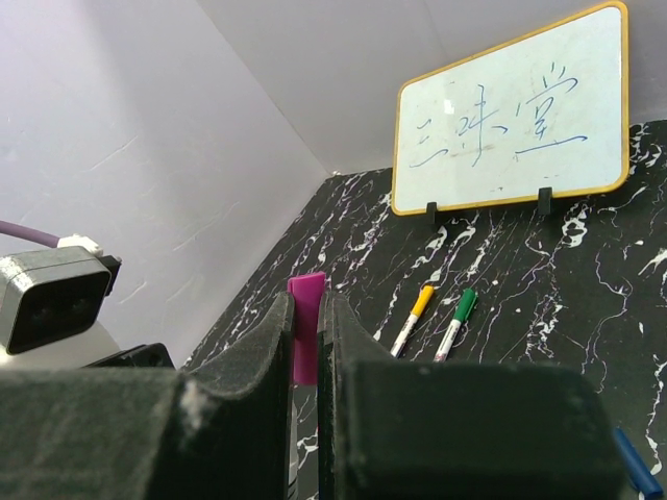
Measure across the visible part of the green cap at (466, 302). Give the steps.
Actual size ≈ 3.6 cm
Edge pixels: (459, 320), (472, 291)
Size in pixels = √((472 − 459)² + (320 − 291)²) = 32 px
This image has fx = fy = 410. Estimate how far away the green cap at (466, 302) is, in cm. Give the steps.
Depth = focal length × actual size / size in pixels = 410 × 3.6 / 32 = 46.1 cm
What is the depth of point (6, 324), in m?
0.171
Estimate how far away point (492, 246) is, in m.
0.489
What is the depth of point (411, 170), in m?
0.599
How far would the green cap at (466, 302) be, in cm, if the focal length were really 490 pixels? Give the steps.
Depth = focal length × actual size / size in pixels = 490 × 3.6 / 32 = 55.1 cm
